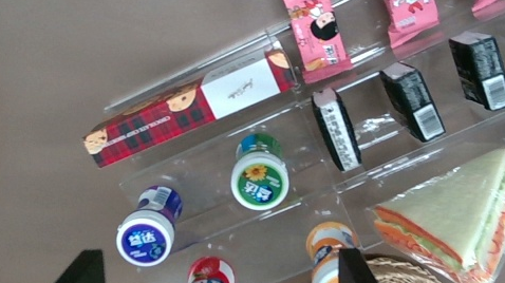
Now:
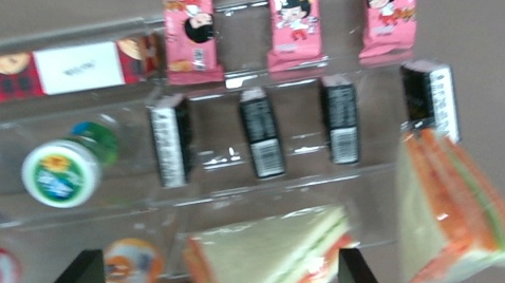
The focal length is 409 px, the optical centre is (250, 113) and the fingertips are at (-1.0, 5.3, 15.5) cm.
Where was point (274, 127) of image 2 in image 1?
[427, 94]
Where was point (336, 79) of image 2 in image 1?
[471, 36]
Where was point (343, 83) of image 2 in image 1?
[484, 38]
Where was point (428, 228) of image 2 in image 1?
out of view
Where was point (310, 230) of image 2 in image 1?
[494, 173]
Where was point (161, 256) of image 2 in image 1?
[353, 231]
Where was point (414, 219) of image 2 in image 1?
out of view
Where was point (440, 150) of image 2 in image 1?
out of view
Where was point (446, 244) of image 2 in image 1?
out of view
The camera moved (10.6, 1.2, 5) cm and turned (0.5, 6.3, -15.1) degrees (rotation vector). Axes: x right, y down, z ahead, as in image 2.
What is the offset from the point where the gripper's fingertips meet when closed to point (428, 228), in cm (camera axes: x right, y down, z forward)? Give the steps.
Same point in image 1: out of view, so can't triangulate
Depth by eye: about 28.9 cm
Right of the camera = (x - centre x) * depth / focal length = (428 - 250) * 28.9 / 409 = 12.6 cm
Down from the camera = (y - centre y) * depth / focal length = (228 - 113) * 28.9 / 409 = 8.1 cm
Offset = (right, down, depth) - fingertips = (12.6, 8.1, 28.9) - (-1.0, 5.3, 15.5) = (13.6, 2.8, 13.4) cm
Would the fingertips close on that exact spot? no
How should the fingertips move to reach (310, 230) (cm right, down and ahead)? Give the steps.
Same point in image 1: (494, 173)
Lens distortion: small
With the camera's turn undone = (494, 173) rotated by (-0.5, -6.3, 15.1) degrees = (415, 226)
Disparity in x = 415 - 310 = 105 px
Pixels from centre = 415 - 250 = 165 px
Depth = (focal length * move right - pixels from centre * move ahead) / disparity = (409 * 10.6 - 165 * 5) / 105 = (4335.4 - 825) / 105 = 3510.4 / 105 = 33.4 cm
Right of the camera = (x - centre x) * depth / focal length = (310 - 250) * 33.4 / 409 = 4.9 cm
Down from the camera = (y - centre y) * depth / focal length = (230 - 113) * 33.4 / 409 = 9.6 cm
Offset = (right, down, depth) - fingertips = (4.9, 9.6, 33.4) - (-1.0, 5.3, 15.5) = (5.9, 4.3, 17.9) cm
Would the fingertips close on that exact spot? no
